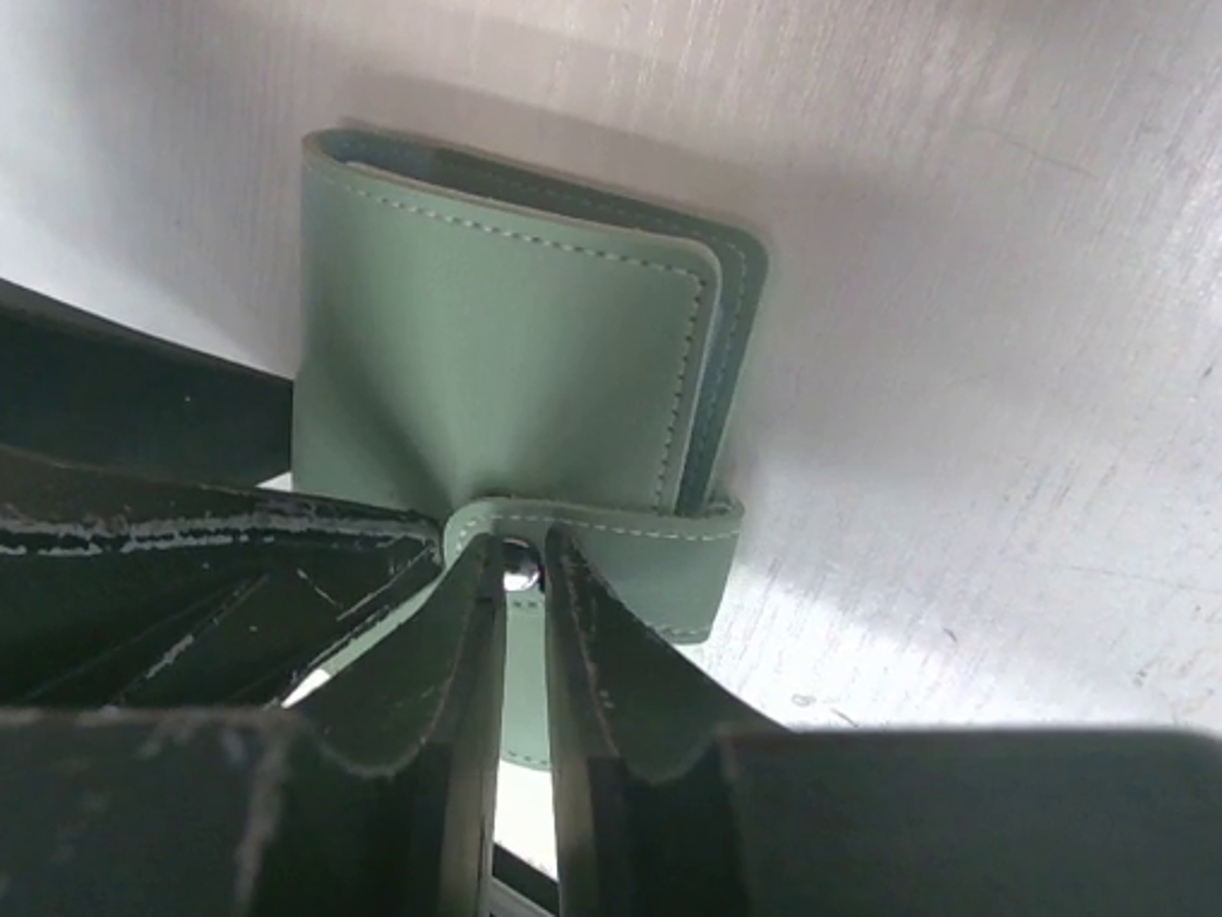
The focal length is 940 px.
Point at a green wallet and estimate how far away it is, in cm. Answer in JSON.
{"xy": [526, 334], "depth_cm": 14.1}
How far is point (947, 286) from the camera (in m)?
0.133
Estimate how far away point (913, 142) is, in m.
0.128
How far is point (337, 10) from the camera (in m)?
0.159
